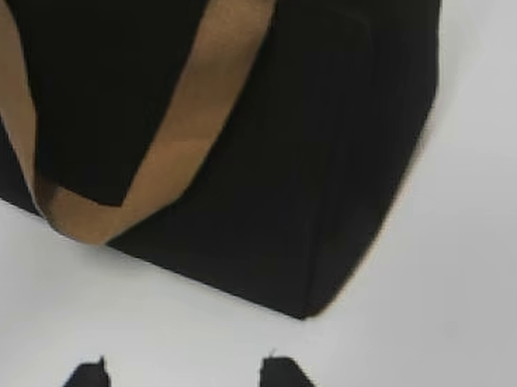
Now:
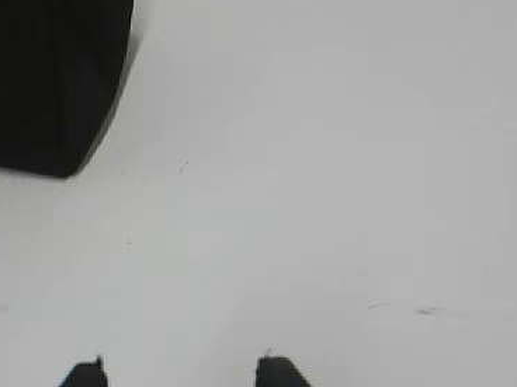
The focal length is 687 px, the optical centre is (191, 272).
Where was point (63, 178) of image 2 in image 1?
[301, 319]
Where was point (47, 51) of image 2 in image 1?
[307, 233]
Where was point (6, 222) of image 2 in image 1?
[233, 365]
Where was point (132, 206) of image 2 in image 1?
[372, 373]
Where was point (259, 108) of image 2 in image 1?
out of view
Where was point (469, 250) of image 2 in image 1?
out of view
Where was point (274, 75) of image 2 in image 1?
out of view
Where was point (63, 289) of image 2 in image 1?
out of view
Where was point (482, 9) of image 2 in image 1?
out of view
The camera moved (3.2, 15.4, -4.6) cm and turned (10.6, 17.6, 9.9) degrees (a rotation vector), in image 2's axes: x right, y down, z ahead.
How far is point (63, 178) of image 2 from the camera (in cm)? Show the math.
Match in image 1: (301, 319)
Lens distortion: small
Without the rotation = (301, 319) rotated by (-10.6, -17.6, -9.9) degrees = (107, 448)
Disparity in y = 448 - 178 = 270 px
Pixels from centre = 448 - 272 = 176 px
Depth = (focal length * move down - pixels from centre * move ahead) / disparity = (687 * 15.4 - 176 * (-4.6)) / 270 = (10579.8 - (-809.6)) / 270 = 11389.4 / 270 = 42.2 cm
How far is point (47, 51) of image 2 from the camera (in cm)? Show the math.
Match in image 1: (307, 233)
Lens distortion: small
Without the rotation = (307, 233) rotated by (-10.6, -17.6, -9.9) degrees = (97, 360)
Disparity in y = 360 - 51 = 309 px
Pixels from centre = 360 - 272 = 88 px
Depth = (focal length * move down - pixels from centre * move ahead) / disparity = (687 * 15.4 - 88 * (-4.6)) / 309 = (10579.8 - (-404.8)) / 309 = 10984.6 / 309 = 35.5 cm
